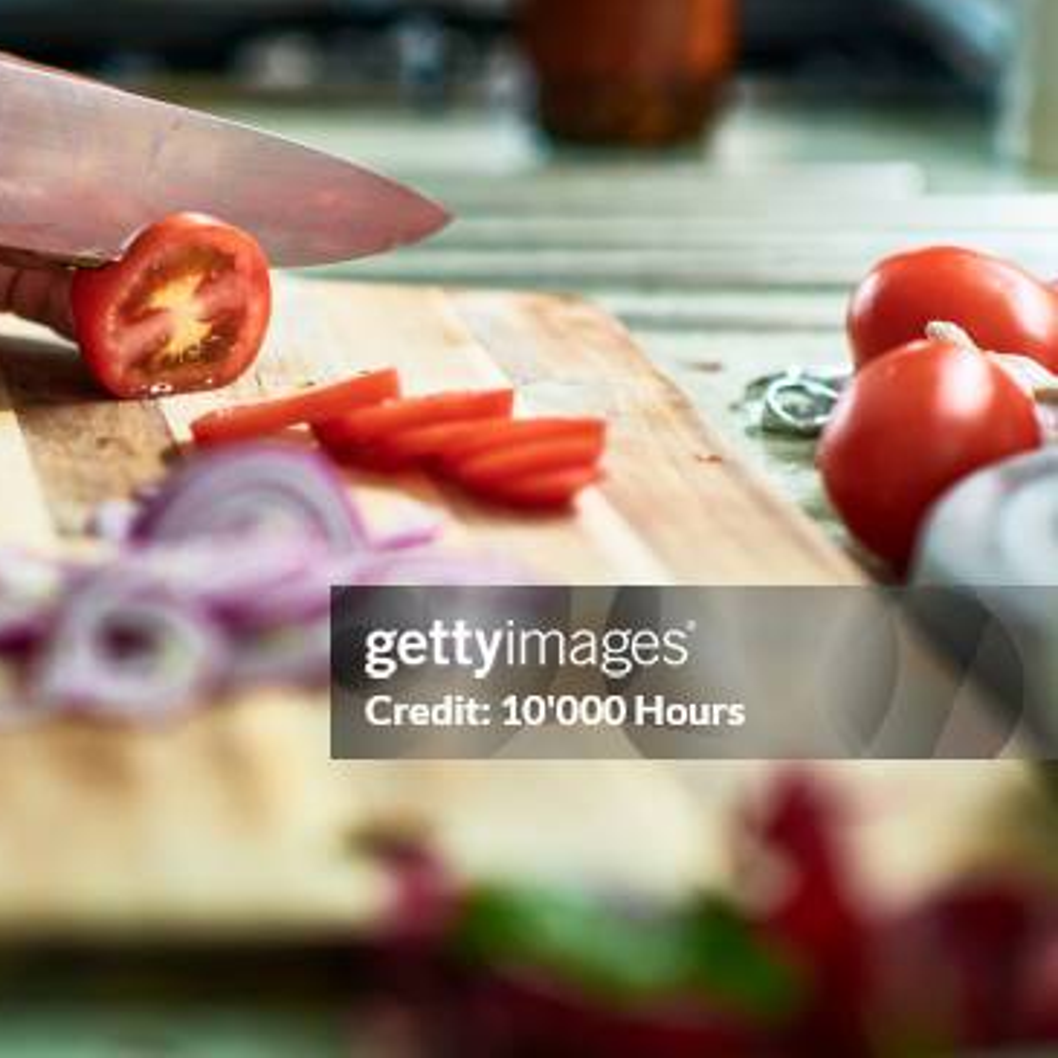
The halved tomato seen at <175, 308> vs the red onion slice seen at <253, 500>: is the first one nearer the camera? no
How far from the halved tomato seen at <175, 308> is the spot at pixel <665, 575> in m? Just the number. 0.24
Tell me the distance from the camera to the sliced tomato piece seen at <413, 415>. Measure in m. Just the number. 1.36
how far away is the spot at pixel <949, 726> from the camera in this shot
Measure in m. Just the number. 1.18
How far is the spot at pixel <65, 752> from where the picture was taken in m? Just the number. 1.13
